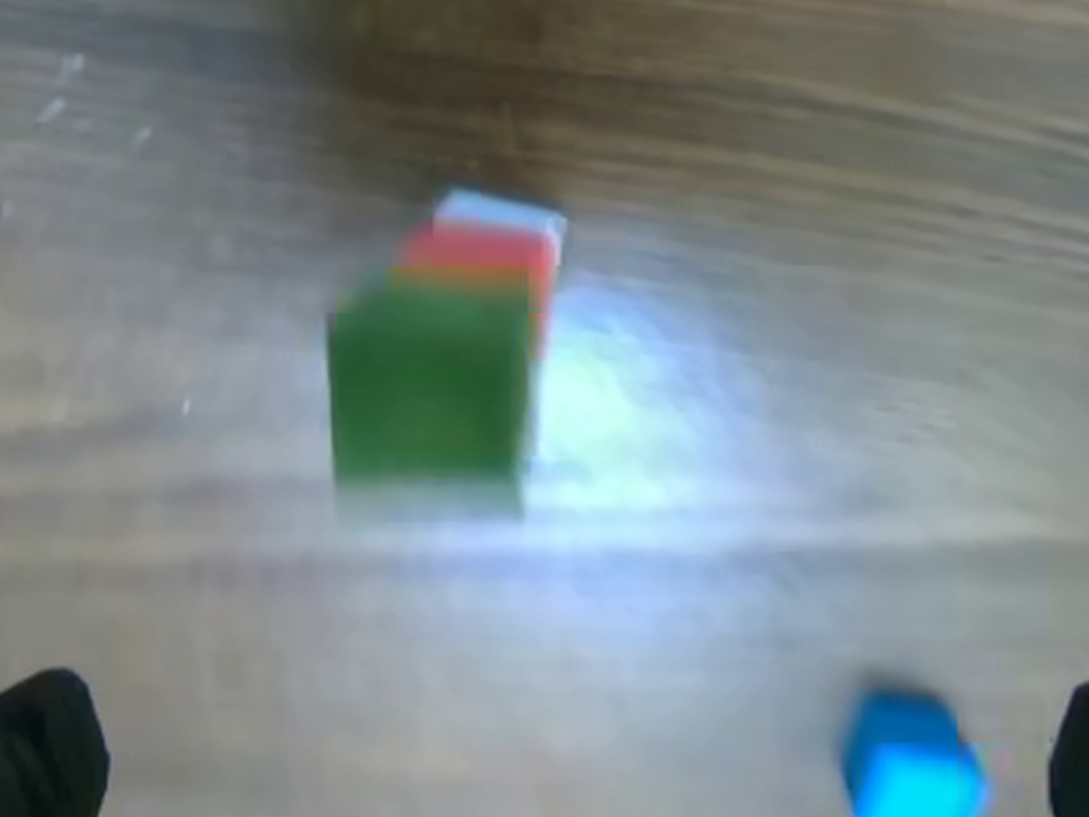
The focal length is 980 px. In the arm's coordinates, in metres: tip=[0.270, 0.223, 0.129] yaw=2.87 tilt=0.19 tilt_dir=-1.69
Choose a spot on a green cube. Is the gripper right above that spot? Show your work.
Green cube: pixel (428, 386)
Where the gripper would land: (598, 376)
Offset right in the image ≈ -0.022 m
Offset up in the image ≈ 0.025 m
Image right, in the arm's axes = (cos(yaw), sin(yaw)) = (cos(2.87), sin(2.87)) = (-0.963, 0.268)
Image up, in the arm's axes = (-sin(yaw), cos(yaw)) = (-0.268, -0.963)
Move = offset right × image right + offset up × image up = -0.022 × (-0.963, 0.268) + 0.025 × (-0.268, -0.963) = (0.014, -0.030) m
Target = tip + move = (0.270, 0.223) + (0.014, -0.030) = (0.284, 0.193) m
Length of the move = √(0.014² + (-0.030)²) = 0.033 m
Lined up (within 0.02 m)? 0.033 ≥ 0.02, so no
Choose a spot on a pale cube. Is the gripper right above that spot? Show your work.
Pale cube: pixel (505, 207)
Where the gripper would land: (598, 376)
Offset right in the image ≈ -0.021 m
Offset up in the image ≈ 0.040 m
Image right, in the arm's axes = (cos(yaw), sin(yaw)) = (cos(2.87), sin(2.87)) = (-0.963, 0.268)
Image up, in the arm's axes = (-sin(yaw), cos(yaw)) = (-0.268, -0.963)
Move = offset right × image right + offset up × image up = -0.021 × (-0.963, 0.268) + 0.040 × (-0.268, -0.963) = (0.010, -0.044) m
Target = tip + move = (0.270, 0.223) + (0.010, -0.044) = (0.280, 0.179) m
Length of the move = √(0.010² + (-0.044)²) = 0.045 m
Lined up (within 0.02 m)? 0.045 ≥ 0.02, so no
